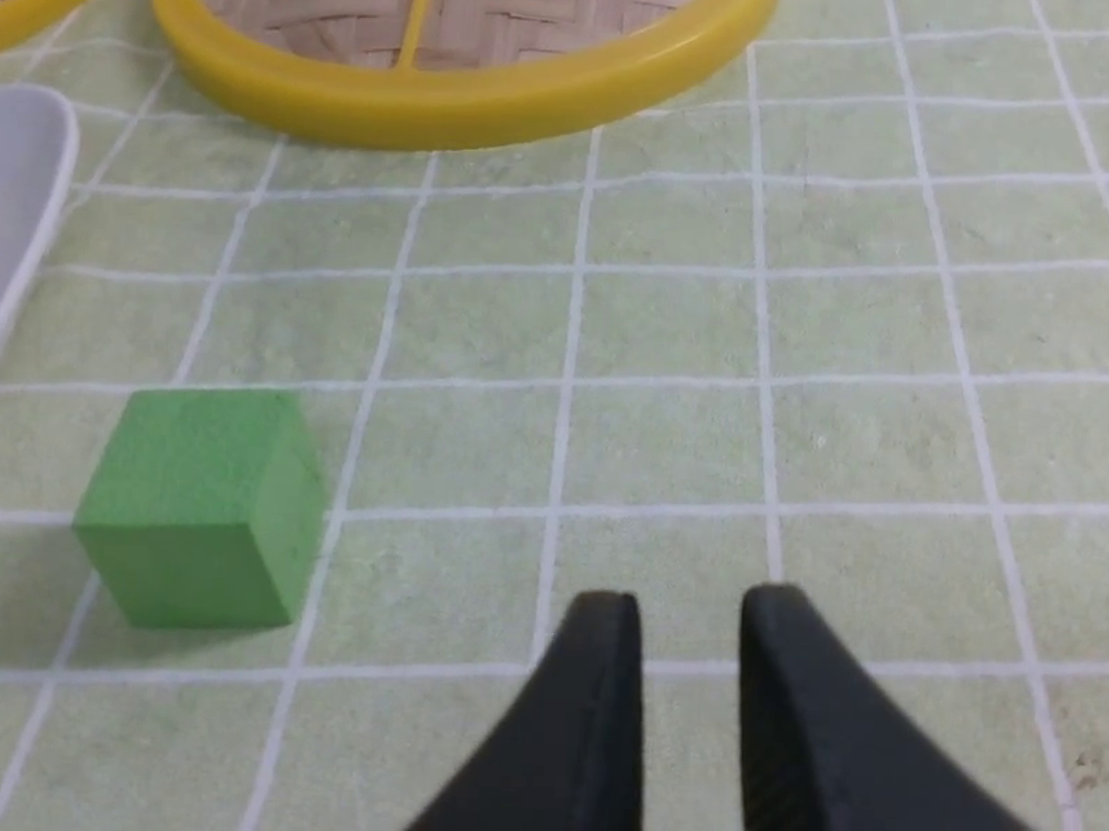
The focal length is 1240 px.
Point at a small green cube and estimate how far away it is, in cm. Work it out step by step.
Position in the image: (198, 524)
Edge pixels: (79, 509), (323, 509)
Size in pixels = 323 − 79 = 244 px
True size ≈ 4.9 cm
Distance from the camera = focal length × true size / size in pixels = 1240 × 4.9 / 244 = 24.9 cm
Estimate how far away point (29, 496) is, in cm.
28.3
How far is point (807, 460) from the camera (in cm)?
28.2
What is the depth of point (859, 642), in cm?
24.7
